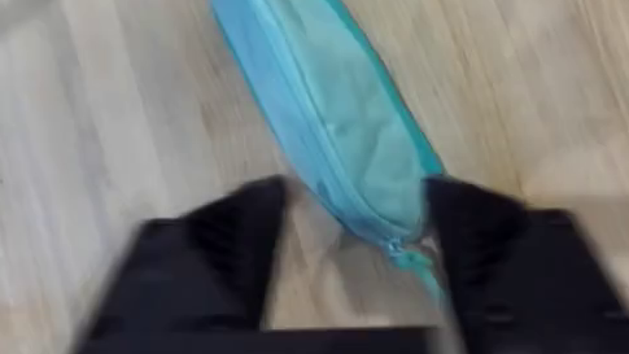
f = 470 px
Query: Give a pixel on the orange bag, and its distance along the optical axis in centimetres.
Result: Not in this picture.
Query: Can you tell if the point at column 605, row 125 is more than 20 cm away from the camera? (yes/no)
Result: Yes.
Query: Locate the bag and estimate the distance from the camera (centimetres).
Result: column 320, row 79, 25 cm
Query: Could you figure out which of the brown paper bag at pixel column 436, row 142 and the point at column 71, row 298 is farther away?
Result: No brown paper bag in this image.
